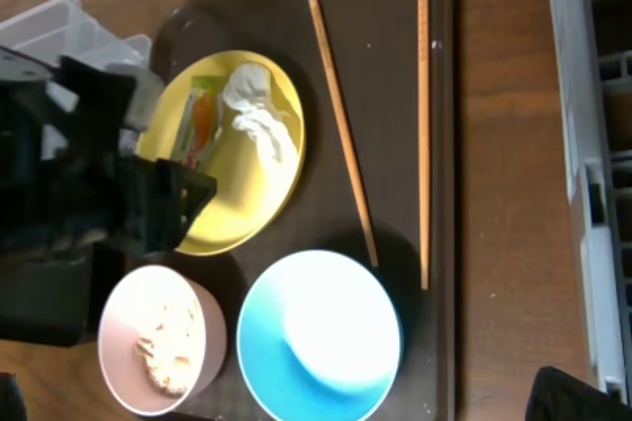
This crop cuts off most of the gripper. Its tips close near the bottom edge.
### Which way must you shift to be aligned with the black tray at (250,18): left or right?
left

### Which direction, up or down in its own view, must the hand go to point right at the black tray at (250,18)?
up

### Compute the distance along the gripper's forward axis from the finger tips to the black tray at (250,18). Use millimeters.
437 millimeters

